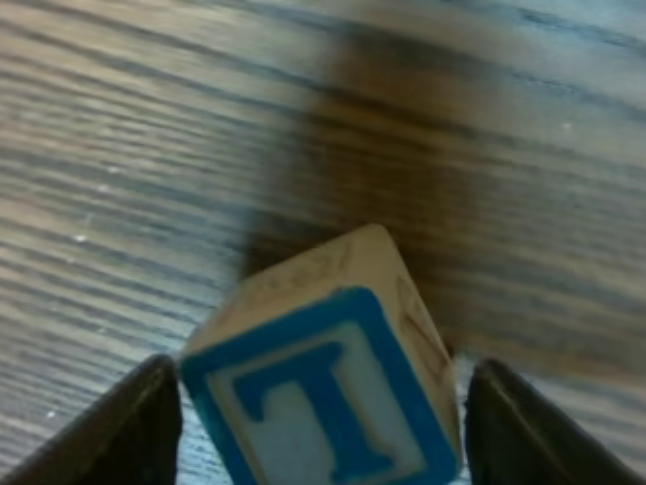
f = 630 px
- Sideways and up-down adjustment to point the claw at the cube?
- left 0.0 cm, up 1.2 cm
